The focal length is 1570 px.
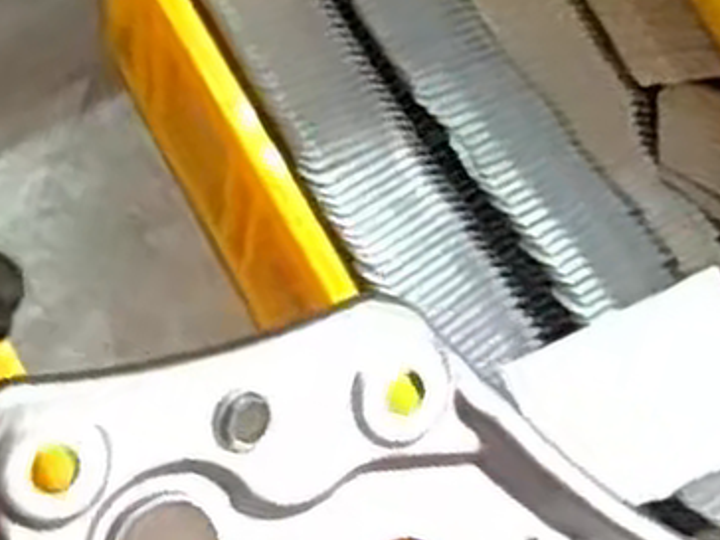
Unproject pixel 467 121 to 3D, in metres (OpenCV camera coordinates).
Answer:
(0.058, -0.080, 0.874)

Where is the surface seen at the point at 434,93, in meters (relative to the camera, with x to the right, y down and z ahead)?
(0.039, -0.096, 0.878)

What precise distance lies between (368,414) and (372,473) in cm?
2.5

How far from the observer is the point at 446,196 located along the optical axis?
2.807 ft

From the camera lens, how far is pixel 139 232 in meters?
1.00

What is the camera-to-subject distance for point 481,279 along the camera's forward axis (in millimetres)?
833

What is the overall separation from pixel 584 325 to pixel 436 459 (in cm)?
40.2

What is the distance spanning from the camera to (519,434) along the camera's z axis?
435mm

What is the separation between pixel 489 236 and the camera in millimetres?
849

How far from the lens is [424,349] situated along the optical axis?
0.42 m

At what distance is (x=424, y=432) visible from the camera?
1.392 feet

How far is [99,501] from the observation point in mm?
380

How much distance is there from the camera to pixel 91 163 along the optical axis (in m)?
1.00

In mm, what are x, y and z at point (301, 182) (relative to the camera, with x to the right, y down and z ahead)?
(-31, -45, 824)
